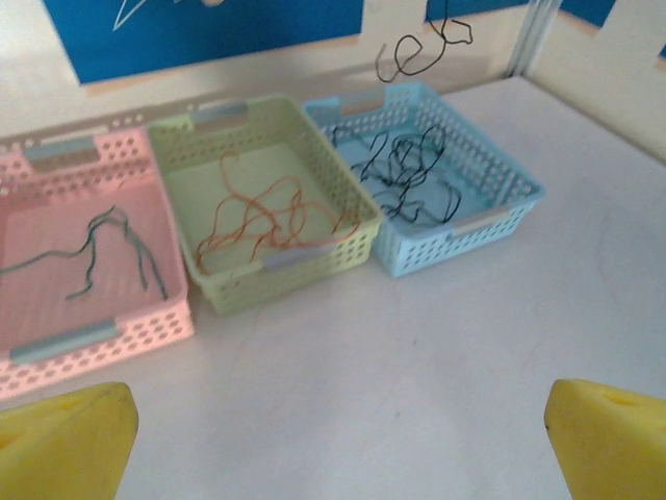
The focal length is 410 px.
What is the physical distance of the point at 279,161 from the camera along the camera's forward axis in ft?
2.038

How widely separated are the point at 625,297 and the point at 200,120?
592 mm

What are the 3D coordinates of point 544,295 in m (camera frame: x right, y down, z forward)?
(0.253, 0.055, 0.487)

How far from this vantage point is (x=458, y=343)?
441 millimetres

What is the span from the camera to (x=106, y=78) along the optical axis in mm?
526

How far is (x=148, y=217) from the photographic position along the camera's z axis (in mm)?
533

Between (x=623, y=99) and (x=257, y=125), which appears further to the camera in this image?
(x=623, y=99)

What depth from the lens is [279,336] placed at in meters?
0.437

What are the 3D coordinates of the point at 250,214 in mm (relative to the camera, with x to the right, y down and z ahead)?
(-112, -47, 549)

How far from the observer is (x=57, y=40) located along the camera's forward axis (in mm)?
475

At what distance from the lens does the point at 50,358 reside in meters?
0.359

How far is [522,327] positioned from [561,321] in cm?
4.9

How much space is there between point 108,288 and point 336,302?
25.9 centimetres

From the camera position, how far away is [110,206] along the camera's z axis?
0.544 metres

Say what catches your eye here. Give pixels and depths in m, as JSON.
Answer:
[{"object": "blue basket", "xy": [458, 234], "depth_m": 0.457}, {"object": "green basket", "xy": [302, 266], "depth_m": 0.438}, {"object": "pink basket", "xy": [104, 354], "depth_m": 0.391}]

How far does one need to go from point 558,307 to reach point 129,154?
0.574m

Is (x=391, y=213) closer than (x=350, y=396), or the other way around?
(x=350, y=396)

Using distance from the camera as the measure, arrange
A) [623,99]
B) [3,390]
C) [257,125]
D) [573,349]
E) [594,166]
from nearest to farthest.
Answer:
1. [3,390]
2. [573,349]
3. [257,125]
4. [594,166]
5. [623,99]
